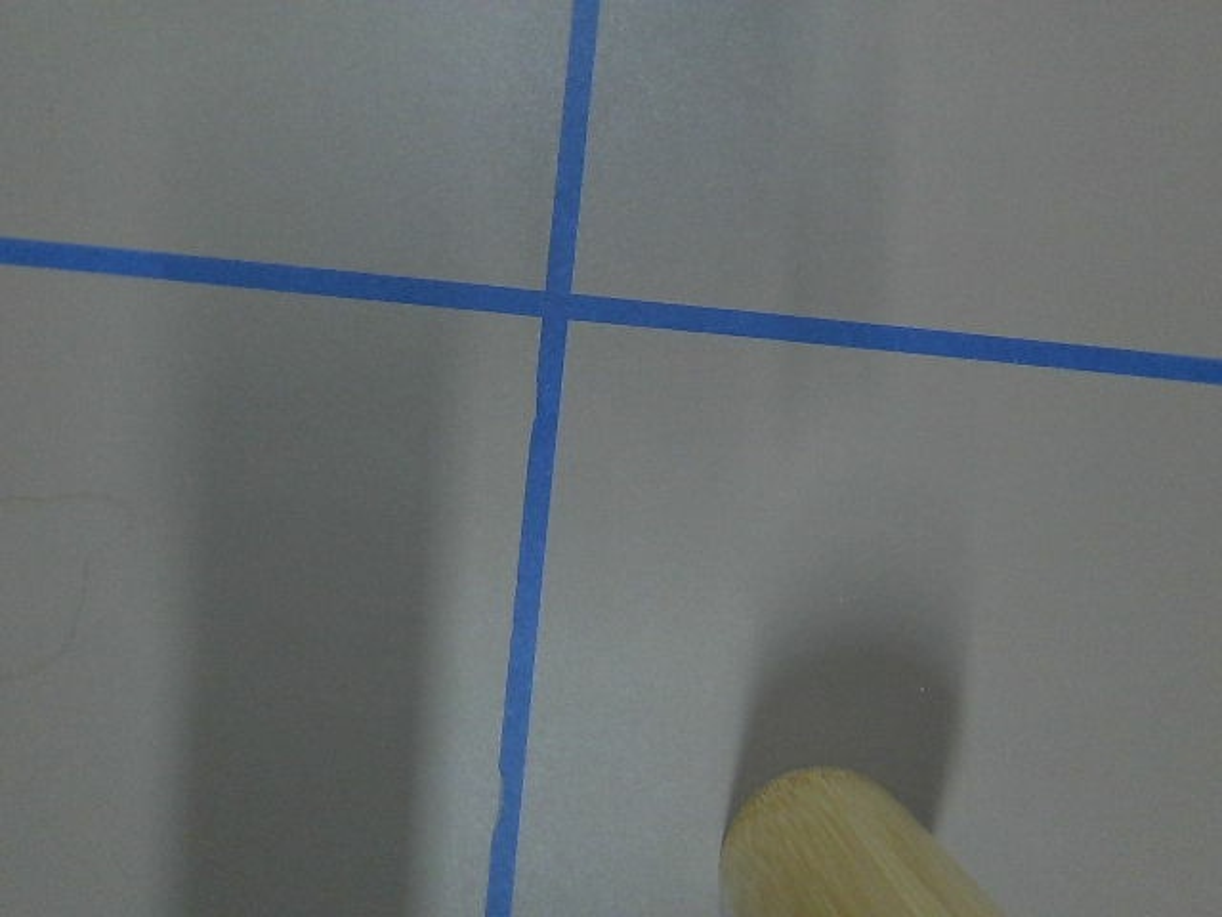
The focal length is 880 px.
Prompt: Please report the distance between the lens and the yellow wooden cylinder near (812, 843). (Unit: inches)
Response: It's roughly 11.5 in from the lens.

